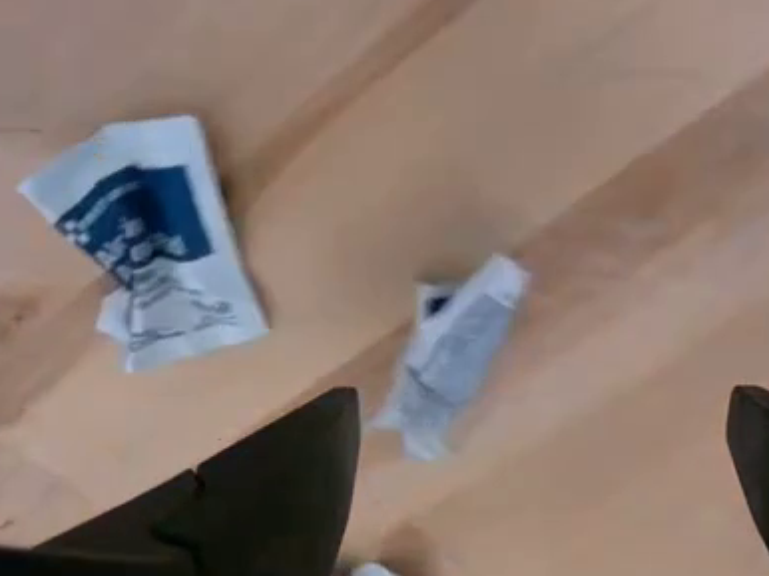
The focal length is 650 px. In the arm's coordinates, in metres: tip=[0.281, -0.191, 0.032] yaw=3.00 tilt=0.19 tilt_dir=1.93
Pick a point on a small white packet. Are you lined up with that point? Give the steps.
Small white packet: pixel (465, 315)
Going straight down, the gripper lands at: (515, 311)
Offset right in the picture ≈ -0.011 m
Offset up in the picture ≈ 0.000 m
Picture right, in the arm's axes = (cos(yaw), sin(yaw)) = (cos(3.00), sin(3.00)) = (-0.990, 0.141)
Picture up, in the arm's axes = (-sin(yaw), cos(yaw)) = (-0.141, -0.990)
Move = offset right × picture right + offset up × picture up = -0.011 × (-0.990, 0.141) + 0.000 × (-0.141, -0.990) = (0.011, -0.002) m
New position = tip + move = (0.281, -0.191) + (0.011, -0.002) = (0.292, -0.193) m
Length of the move = √(0.011² + (-0.002)²) = 0.011 m
Lined up (within 0.02 m)? 0.011 < 0.02, so yes
